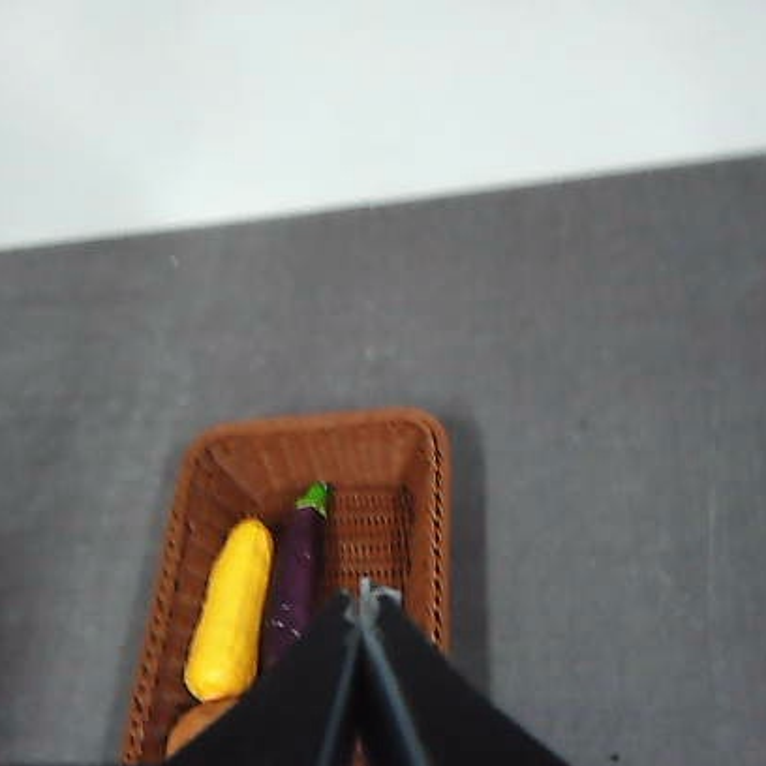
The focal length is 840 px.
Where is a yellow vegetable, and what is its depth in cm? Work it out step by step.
Pixel: (224, 656)
Edges: (214, 699), (250, 519)
Span in pixels = √((250 - 214)² + (699 - 519)²) = 184 px
True span ≈ 12.5 cm
Depth = focal length · true span / span in pixels = 840 · 12.5 / 184 = 57.1 cm
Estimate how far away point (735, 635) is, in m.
0.532
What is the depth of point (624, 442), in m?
0.620
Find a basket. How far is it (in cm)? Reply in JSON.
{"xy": [385, 459], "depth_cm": 61.3}
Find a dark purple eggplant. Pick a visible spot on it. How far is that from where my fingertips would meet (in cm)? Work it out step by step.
Where the fingertips would meet: at (368, 611), depth ≈ 13.4 cm
Dark purple eggplant: at (303, 536), depth ≈ 57.7 cm
Forward = object depth - fingertip depth = 57.7 - 13.4 = 44.3 cm
Right of the fingertips ≈ -4.5 cm
Down from the fingertips ≈ 3.4 cm
Total distance = √(forward² + right² + down²) = √(44.3² + (-4.5)² + 3.4²) = 44.7 cm
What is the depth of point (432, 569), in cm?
53.0
